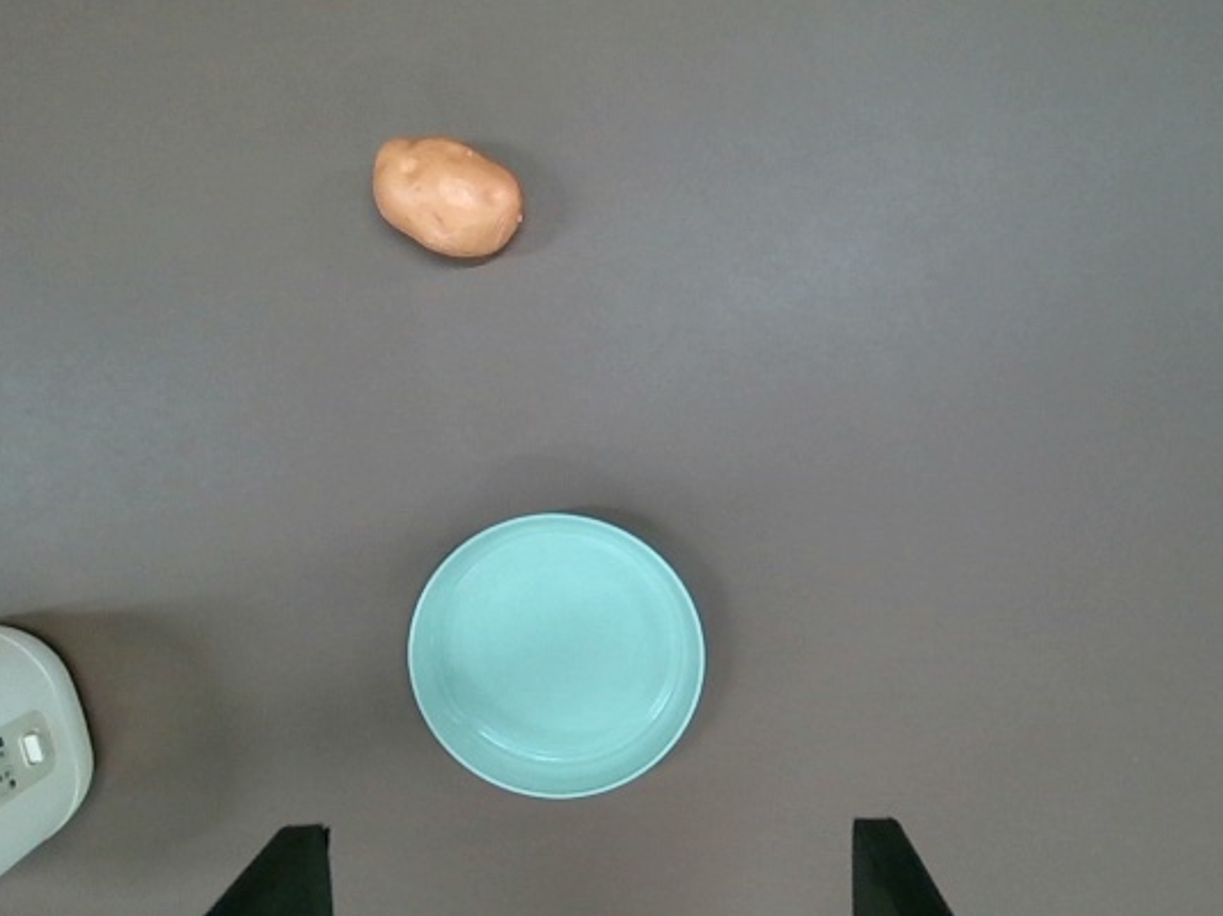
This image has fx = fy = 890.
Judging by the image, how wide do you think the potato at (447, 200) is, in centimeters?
I'd estimate 9.5 cm.
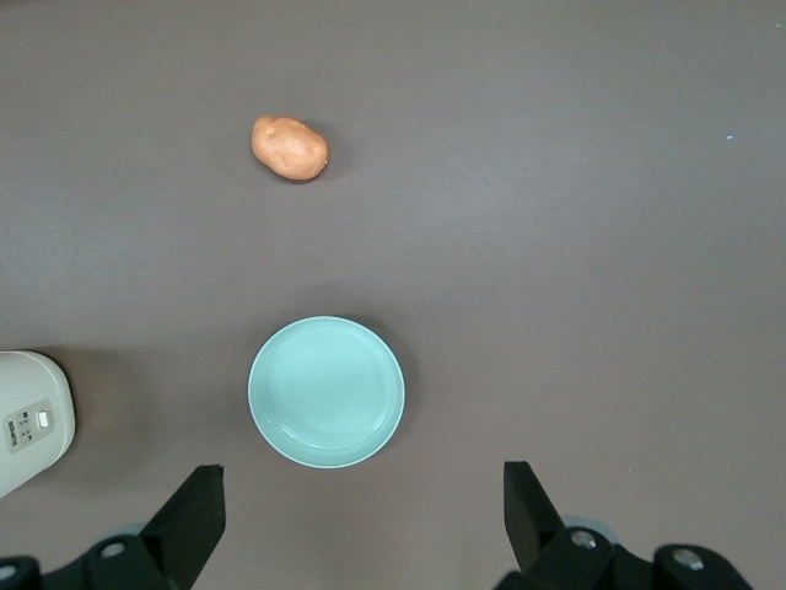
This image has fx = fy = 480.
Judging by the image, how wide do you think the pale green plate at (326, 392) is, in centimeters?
I'd estimate 20.0 cm.
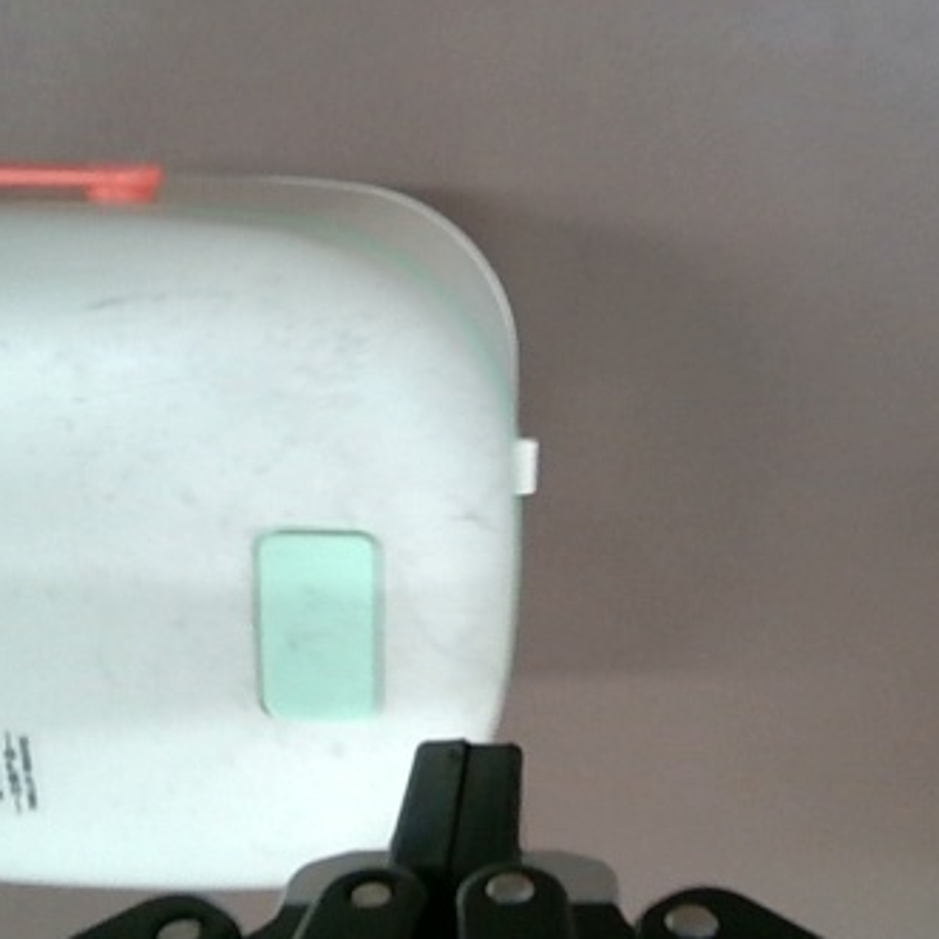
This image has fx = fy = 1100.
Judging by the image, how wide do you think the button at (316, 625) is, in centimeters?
I'd estimate 2.7 cm.
